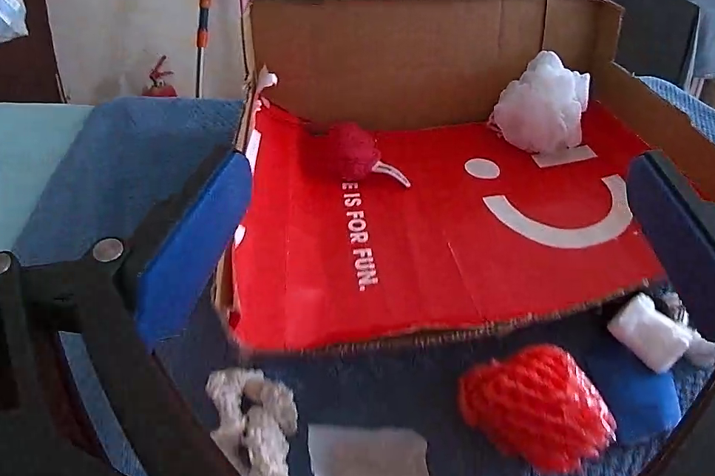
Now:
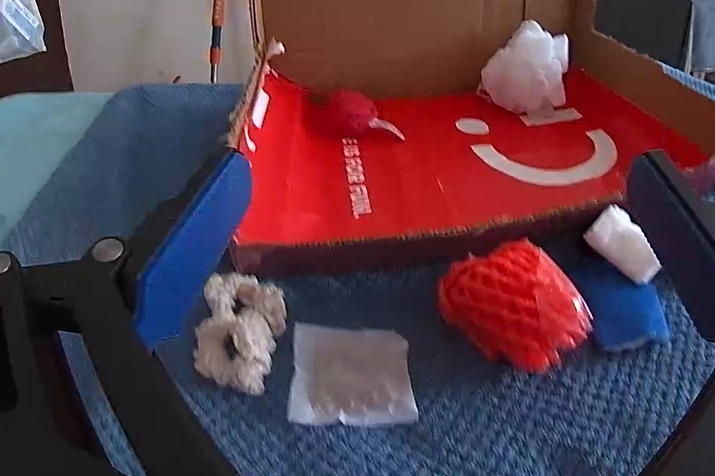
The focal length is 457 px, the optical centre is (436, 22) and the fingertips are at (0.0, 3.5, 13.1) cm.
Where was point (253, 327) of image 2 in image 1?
[267, 440]
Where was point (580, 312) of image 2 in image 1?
[605, 425]
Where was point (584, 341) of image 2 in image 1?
[606, 448]
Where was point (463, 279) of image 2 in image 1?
[487, 387]
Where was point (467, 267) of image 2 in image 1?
[490, 373]
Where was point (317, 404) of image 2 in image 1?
out of view
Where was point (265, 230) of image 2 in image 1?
[265, 325]
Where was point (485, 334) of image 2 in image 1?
[508, 442]
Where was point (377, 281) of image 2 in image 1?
[390, 367]
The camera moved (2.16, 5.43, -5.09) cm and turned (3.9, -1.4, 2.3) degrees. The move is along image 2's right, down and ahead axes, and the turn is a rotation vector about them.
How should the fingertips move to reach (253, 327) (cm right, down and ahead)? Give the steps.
Match in image 1: (267, 440)
Lens distortion: too large to triangulate
Estimated depth: about 17.2 cm
Right of the camera: about -8.9 cm
Down from the camera: about 14.8 cm
From the fingertips = (right, down, depth) - fingertips = (-8.9, 14.8, 17.2) - (0.0, 3.5, 13.1) = (-8.9, 11.3, 4.1) cm
Is that point where the fingertips would close? no
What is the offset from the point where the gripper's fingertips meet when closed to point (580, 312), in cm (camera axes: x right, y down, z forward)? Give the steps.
Match in image 1: (605, 425)
Lens distortion: too large to triangulate
Estimated depth: about 16.9 cm
Right of the camera: about 6.5 cm
Down from the camera: about 13.1 cm
From the fingertips = (right, down, depth) - fingertips = (6.5, 13.1, 16.9) - (0.0, 3.5, 13.1) = (6.5, 9.6, 3.8) cm
Is that point where the fingertips would close? no
